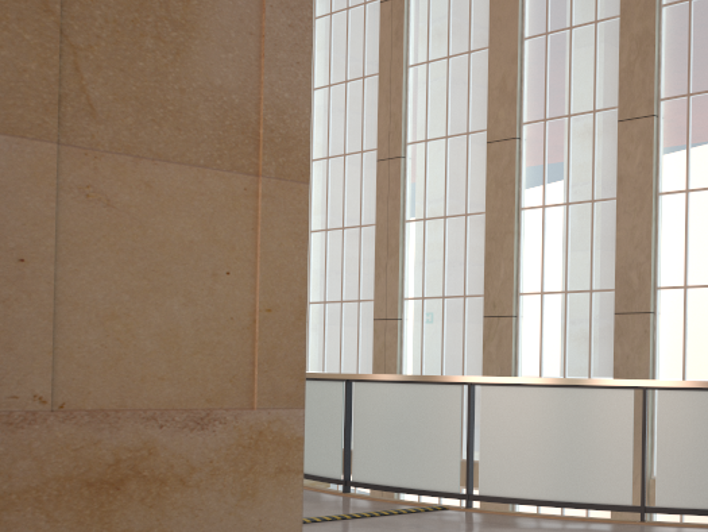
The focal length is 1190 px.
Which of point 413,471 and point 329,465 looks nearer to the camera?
point 413,471

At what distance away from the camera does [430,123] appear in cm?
2563

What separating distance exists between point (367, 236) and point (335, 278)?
1.41 meters

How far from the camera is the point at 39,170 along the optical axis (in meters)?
9.47

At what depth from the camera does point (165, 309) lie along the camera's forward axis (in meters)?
10.1

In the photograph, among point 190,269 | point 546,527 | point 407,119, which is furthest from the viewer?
point 407,119

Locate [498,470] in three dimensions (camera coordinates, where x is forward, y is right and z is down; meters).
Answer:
(15.28, 1.87, 2.65)

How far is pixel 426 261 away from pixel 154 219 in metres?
15.6

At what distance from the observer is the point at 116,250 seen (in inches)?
389

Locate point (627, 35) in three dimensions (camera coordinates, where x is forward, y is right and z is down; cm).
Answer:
(2165, 496, -416)

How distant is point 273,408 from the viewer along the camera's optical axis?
424 inches

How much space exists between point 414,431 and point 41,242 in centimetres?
792

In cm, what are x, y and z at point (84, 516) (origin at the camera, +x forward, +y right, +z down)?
(951, -212, 198)

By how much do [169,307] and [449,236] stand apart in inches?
599

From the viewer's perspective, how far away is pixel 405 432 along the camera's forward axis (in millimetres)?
16386

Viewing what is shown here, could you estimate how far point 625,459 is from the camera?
47.3ft

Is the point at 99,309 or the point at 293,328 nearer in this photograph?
the point at 99,309

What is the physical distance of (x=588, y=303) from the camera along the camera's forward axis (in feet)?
72.2

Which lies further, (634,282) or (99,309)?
(634,282)

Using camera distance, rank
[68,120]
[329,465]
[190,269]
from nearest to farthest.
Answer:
1. [68,120]
2. [190,269]
3. [329,465]

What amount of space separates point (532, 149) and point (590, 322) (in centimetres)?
374

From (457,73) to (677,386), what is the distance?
1233cm

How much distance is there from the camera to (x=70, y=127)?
9689mm
